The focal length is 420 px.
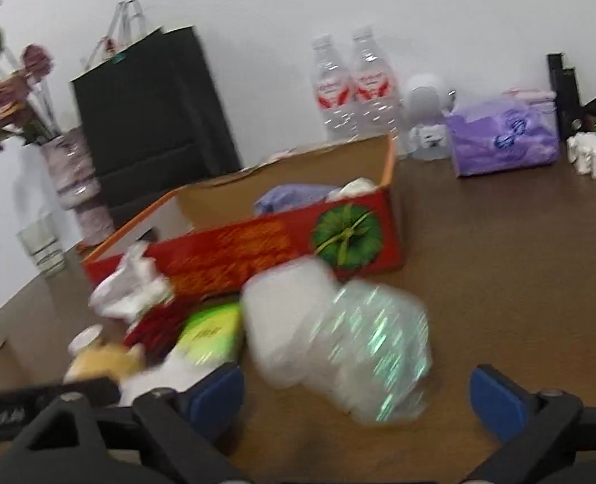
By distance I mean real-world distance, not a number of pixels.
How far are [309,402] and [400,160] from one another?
493 millimetres

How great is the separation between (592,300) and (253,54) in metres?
0.647

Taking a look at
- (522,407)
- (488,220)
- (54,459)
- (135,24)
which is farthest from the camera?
(135,24)

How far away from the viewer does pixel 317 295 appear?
0.262m

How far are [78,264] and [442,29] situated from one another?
0.760 m

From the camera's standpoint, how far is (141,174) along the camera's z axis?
2.302 ft

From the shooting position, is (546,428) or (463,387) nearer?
(546,428)

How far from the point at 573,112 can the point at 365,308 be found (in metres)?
0.538

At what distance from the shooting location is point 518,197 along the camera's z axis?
39.2 centimetres

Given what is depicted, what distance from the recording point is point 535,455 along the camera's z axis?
58 mm

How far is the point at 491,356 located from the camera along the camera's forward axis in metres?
0.215

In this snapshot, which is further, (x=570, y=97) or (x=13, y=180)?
(x=13, y=180)

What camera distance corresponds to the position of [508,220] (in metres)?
0.356

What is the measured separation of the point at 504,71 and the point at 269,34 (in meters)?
0.397

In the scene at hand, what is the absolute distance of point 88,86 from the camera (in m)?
0.664

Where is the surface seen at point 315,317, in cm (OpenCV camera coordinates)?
(0.9, 3.8, 20.7)

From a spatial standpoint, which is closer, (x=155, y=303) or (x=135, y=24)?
(x=155, y=303)

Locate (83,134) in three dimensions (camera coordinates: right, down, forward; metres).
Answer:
(-0.433, -0.216, 0.736)

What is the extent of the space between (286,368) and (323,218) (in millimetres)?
127

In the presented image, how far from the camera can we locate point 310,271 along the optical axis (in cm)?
29.1

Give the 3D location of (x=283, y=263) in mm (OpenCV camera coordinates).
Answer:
(-12, 18, 353)

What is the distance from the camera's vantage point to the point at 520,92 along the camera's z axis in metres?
0.533

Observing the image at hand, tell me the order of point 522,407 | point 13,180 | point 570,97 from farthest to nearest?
point 13,180 > point 570,97 > point 522,407
